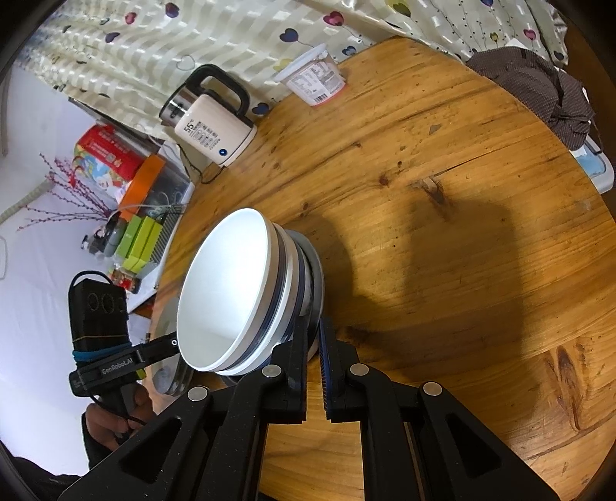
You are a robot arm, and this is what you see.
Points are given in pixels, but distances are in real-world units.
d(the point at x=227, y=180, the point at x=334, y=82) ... 30.6 cm
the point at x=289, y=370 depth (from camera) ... 7.9 cm
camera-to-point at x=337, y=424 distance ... 12.9 cm
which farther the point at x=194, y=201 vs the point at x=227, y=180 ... The point at x=194, y=201
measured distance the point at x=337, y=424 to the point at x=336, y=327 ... 7.0 cm
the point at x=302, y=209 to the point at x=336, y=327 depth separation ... 8.7 cm
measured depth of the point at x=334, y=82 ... 31.8 cm
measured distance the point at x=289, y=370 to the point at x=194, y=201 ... 67.0 cm
